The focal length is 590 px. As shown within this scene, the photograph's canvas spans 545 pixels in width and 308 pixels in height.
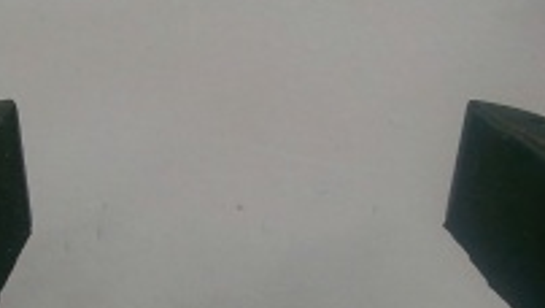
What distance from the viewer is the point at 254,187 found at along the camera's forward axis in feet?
0.60

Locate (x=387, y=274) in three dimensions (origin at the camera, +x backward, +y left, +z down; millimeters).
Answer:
(-171, -32, 35)

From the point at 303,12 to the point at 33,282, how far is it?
169 mm

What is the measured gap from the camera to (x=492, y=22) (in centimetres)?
28.8

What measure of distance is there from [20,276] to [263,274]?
0.213ft

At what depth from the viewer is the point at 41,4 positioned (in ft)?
0.76

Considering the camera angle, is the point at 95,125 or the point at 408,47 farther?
the point at 408,47

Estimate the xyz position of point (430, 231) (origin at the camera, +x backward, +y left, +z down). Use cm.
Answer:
(-18.7, -4.8, 2.4)

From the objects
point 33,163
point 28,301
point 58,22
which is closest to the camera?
point 28,301

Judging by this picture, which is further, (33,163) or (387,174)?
(387,174)

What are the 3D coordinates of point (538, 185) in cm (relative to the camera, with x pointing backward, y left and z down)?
(-9.0, -3.9, 0.5)

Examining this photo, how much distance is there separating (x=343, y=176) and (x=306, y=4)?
0.10 m

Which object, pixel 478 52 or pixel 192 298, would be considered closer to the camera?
pixel 192 298

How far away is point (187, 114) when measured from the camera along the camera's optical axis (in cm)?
20.1

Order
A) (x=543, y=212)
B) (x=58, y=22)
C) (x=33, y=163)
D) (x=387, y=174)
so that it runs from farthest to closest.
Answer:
1. (x=58, y=22)
2. (x=387, y=174)
3. (x=33, y=163)
4. (x=543, y=212)

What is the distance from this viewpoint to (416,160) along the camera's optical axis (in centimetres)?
20.8

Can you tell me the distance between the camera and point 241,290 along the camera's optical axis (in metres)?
0.16

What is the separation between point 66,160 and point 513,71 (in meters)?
0.19

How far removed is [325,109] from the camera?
0.22 metres

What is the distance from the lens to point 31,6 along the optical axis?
0.23m

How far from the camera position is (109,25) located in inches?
9.00

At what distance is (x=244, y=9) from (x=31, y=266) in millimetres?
150
